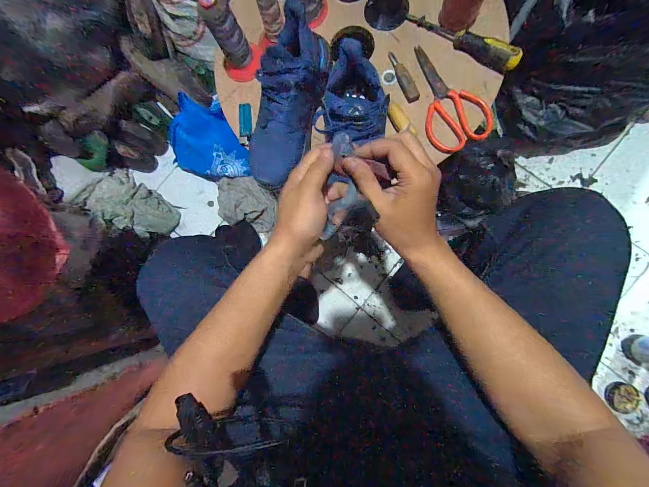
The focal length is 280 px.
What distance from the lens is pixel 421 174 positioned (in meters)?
0.277

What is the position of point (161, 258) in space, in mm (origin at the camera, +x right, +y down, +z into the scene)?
(-496, 46, 845)

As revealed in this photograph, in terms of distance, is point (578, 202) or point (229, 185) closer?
point (578, 202)

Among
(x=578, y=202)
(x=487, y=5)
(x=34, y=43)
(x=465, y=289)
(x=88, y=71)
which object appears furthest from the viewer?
(x=88, y=71)

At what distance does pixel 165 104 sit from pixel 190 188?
27.0 cm

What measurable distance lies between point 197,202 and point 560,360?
0.974 m

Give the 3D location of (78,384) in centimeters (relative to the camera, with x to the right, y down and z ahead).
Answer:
(-44.8, 25.7, 50.5)

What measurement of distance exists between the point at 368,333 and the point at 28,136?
3.224 feet

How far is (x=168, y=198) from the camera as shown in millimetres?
903

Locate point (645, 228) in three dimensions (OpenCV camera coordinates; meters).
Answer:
(0.852, -0.040, 0.737)

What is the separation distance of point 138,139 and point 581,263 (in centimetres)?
111.8

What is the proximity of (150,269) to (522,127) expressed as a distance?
1.100 meters

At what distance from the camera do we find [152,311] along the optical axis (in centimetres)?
80.1

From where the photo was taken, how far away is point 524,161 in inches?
31.12

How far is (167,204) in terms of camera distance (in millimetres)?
885

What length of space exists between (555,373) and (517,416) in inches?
2.26

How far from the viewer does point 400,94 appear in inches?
19.77

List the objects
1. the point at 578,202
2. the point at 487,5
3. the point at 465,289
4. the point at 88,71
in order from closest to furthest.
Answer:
the point at 465,289
the point at 578,202
the point at 487,5
the point at 88,71

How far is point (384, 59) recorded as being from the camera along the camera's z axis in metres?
0.513

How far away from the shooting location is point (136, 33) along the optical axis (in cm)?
75.9

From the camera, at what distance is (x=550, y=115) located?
0.686 m

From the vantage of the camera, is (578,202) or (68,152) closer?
(578,202)

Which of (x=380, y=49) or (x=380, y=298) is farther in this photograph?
(x=380, y=298)
